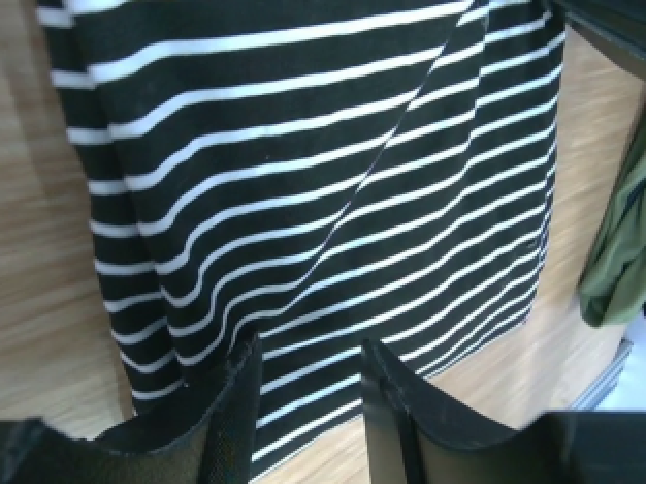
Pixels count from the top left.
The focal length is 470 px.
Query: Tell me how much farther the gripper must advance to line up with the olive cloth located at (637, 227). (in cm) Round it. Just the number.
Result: 17
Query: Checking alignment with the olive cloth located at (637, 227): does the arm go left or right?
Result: right
